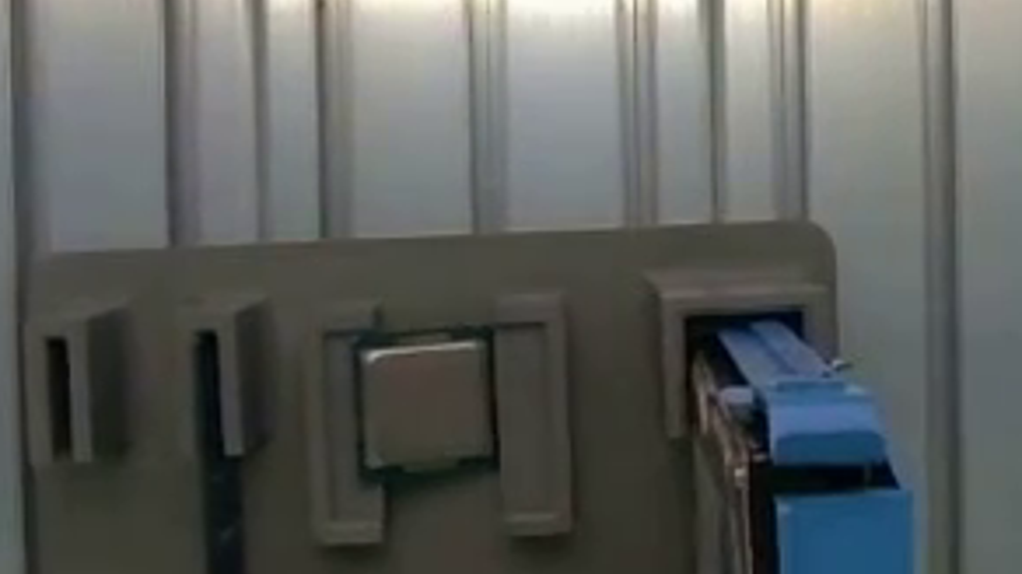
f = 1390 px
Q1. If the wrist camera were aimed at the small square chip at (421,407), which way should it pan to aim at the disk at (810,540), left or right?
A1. Right

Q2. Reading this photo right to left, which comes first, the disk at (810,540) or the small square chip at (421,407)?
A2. The disk

